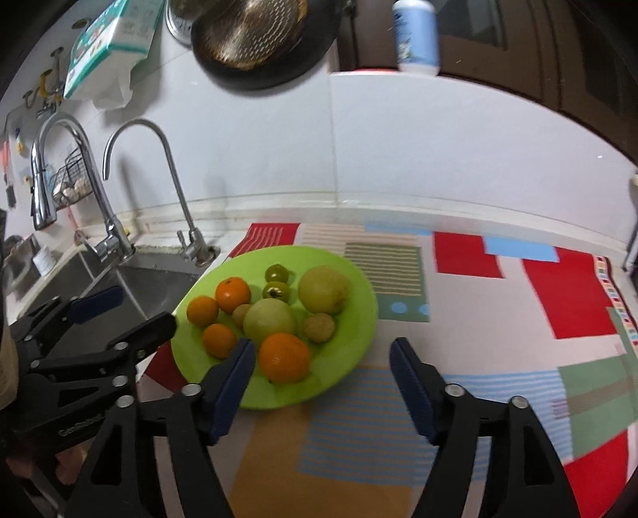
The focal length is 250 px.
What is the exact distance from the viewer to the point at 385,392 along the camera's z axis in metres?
0.179

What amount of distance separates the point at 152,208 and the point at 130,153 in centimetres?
14.7

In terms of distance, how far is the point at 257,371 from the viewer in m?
0.196

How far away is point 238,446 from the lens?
0.148 meters

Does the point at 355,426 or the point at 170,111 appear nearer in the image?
the point at 355,426

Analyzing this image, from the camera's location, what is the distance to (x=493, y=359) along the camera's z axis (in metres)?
0.183

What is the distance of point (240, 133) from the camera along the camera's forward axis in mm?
325

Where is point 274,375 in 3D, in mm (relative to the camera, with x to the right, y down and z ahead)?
(-34, 73, 163)

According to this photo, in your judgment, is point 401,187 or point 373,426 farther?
point 401,187

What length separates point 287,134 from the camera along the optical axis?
0.315 meters

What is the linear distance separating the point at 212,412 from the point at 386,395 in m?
0.151

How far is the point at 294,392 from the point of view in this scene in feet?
0.563

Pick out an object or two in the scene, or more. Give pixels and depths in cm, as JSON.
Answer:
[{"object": "patterned mat", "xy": [478, 318], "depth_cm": 22.3}, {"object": "green plate", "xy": [359, 342], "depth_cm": 20.2}, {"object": "orange", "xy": [284, 357], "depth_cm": 16.4}]

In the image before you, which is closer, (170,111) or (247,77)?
(247,77)

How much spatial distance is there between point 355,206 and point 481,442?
33.9 cm

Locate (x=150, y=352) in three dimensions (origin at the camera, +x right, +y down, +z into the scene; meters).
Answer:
(-0.095, 0.043, 0.106)

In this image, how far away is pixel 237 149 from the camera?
34.3 centimetres

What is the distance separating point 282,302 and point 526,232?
0.387 m
